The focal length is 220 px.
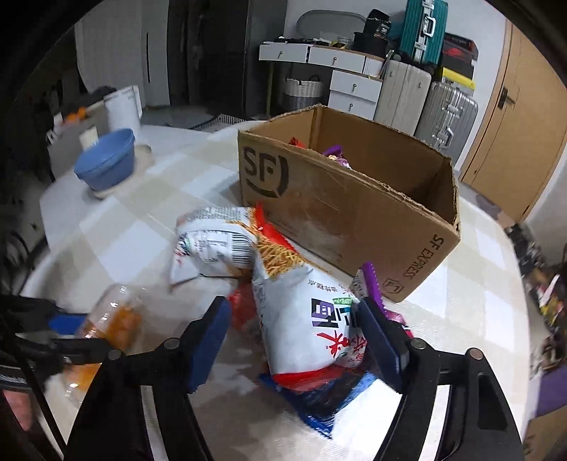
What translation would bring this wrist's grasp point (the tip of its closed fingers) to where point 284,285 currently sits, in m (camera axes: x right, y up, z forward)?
(-0.006, 0.016, -0.017)

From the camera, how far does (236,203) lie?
27.7 centimetres

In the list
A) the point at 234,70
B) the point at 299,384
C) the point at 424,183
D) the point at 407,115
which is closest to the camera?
the point at 299,384

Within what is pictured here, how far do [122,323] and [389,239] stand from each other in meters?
0.246

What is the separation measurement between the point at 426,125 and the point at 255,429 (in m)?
1.684

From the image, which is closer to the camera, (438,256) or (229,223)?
(438,256)

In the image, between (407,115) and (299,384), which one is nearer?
(299,384)

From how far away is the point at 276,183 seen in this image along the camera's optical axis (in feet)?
0.654

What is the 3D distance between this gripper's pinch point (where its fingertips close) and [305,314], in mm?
30

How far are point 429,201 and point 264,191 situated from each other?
214 millimetres

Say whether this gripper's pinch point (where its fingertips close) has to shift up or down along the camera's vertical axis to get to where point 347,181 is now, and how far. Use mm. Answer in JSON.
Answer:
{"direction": "up", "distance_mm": 85}

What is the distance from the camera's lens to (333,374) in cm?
10.3

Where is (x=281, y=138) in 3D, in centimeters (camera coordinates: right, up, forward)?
(-1.5, 13.2, 24.5)

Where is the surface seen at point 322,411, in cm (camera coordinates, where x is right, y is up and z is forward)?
(1.9, -11.1, 11.5)

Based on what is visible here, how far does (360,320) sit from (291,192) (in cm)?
13.2

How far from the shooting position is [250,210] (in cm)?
21.4

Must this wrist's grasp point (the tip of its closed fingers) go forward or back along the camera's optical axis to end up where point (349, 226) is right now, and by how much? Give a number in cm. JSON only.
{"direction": "forward", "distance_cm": 5.0}

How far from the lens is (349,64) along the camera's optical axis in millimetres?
1098

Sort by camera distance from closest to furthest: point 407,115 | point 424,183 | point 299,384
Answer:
point 299,384 < point 424,183 < point 407,115

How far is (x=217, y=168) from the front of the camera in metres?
0.332

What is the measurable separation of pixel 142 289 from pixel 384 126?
349 millimetres

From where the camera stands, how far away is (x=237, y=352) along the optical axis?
0.526ft

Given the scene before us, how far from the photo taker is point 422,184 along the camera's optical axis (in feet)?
0.831

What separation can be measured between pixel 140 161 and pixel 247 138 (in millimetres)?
458

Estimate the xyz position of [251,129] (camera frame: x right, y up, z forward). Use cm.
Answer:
(-4.2, 11.7, 19.3)

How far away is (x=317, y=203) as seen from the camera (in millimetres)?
185

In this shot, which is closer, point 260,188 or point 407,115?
point 260,188
